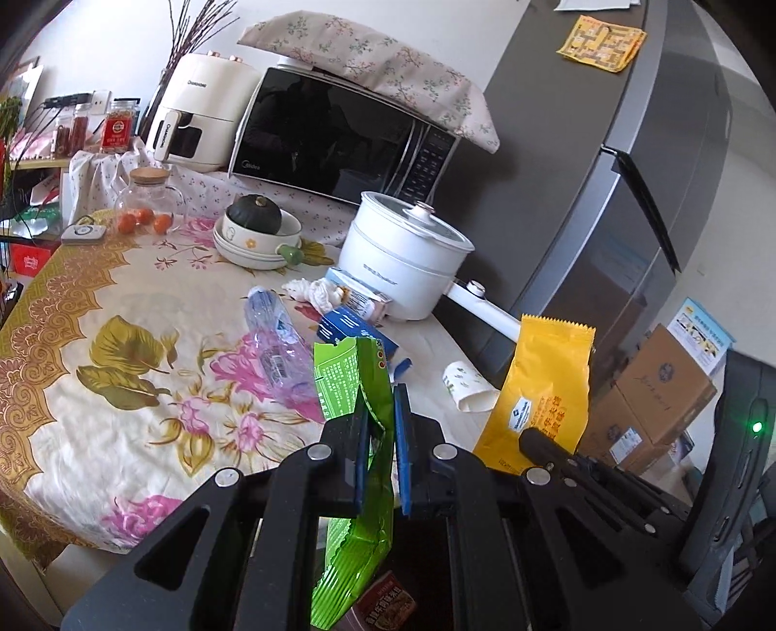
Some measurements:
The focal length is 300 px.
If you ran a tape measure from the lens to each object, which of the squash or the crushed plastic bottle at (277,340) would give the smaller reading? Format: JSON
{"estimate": "the crushed plastic bottle"}
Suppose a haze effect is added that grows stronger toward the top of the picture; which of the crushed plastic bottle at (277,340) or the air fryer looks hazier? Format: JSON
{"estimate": "the air fryer"}
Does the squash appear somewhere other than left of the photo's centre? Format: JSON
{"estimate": "no"}
